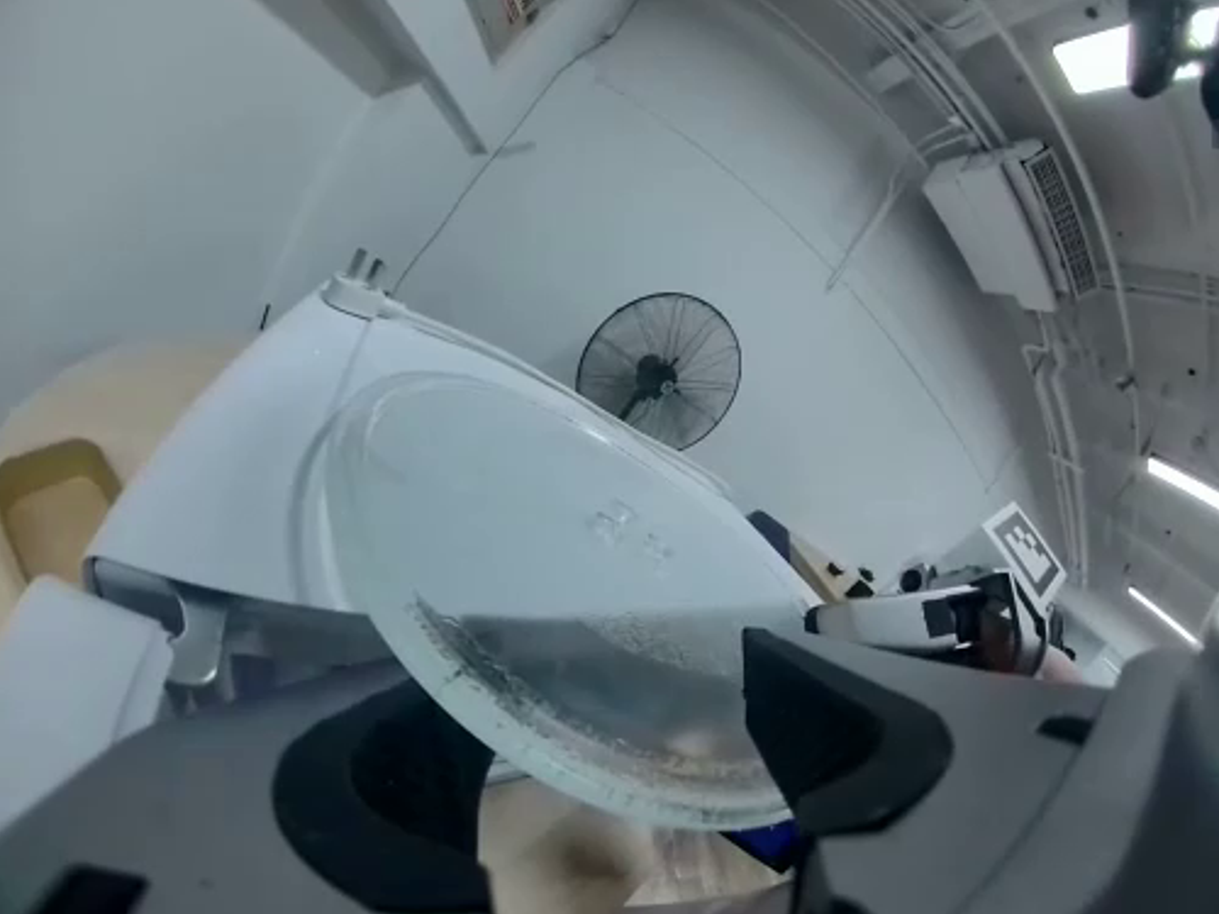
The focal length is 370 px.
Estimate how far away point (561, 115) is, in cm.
132.2
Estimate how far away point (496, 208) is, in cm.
144.4
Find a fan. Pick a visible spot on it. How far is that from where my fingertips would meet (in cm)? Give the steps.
Where the fingertips would meet: pixel (643, 623), depth ≈ 11.0 cm
Fan: pixel (659, 366), depth ≈ 156.9 cm
Forward = object depth − fingertip depth = 156.9 − 11.0 = 145.9 cm
Right of the fingertips ≈ 17.0 cm
Down from the fingertips ≈ -43.3 cm
Distance = √(forward² + right² + down²) = √(145.9² + 17.0² + (-43.3)²) = 153.1 cm
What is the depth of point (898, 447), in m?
2.108
